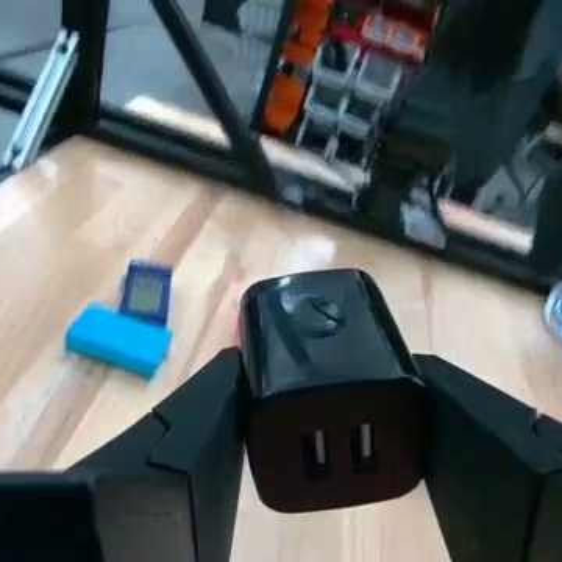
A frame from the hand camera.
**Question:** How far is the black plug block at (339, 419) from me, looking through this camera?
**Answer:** Roughly 87 millimetres

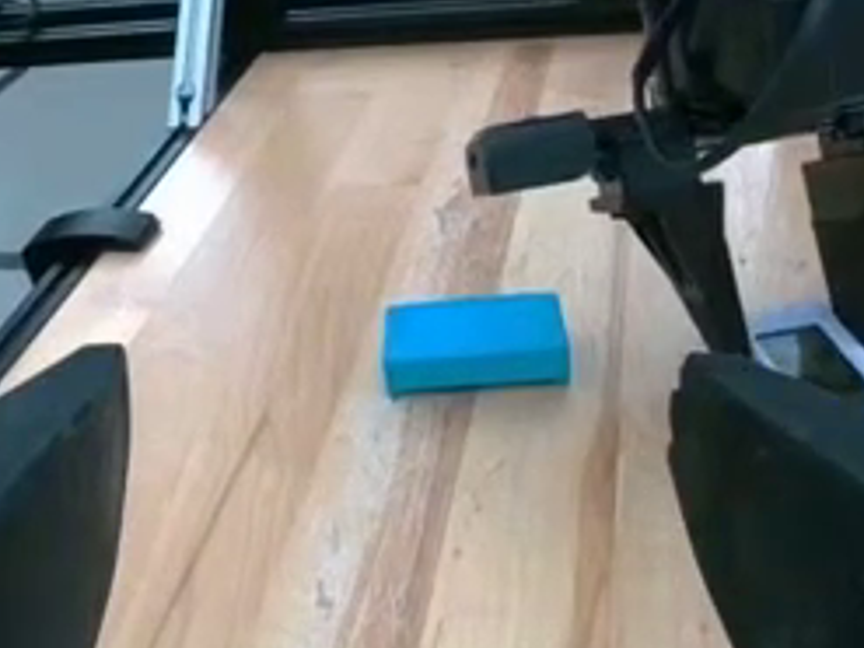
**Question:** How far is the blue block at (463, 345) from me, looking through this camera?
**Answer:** Roughly 383 millimetres

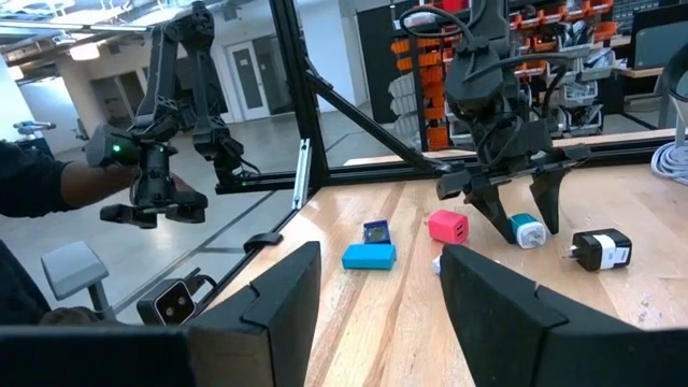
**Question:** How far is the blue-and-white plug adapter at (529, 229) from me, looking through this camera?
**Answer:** Roughly 397 millimetres

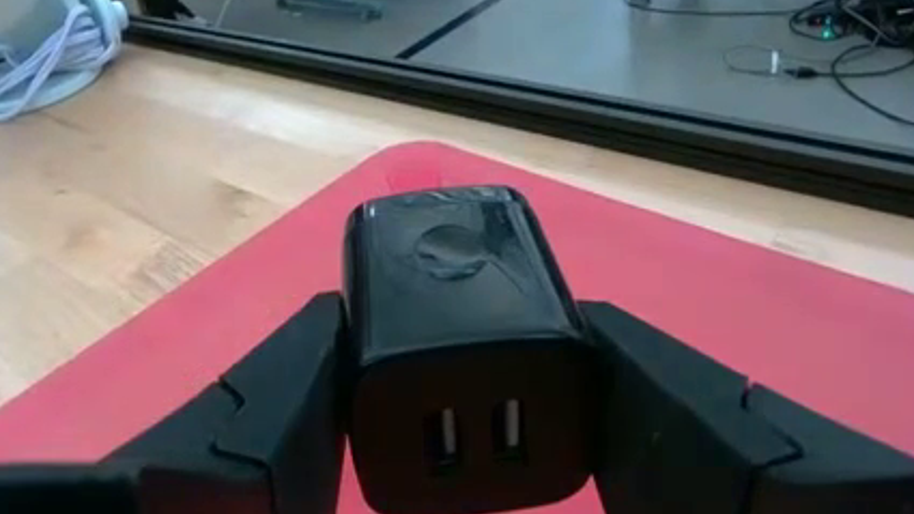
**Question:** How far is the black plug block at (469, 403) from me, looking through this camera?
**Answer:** Roughly 86 millimetres

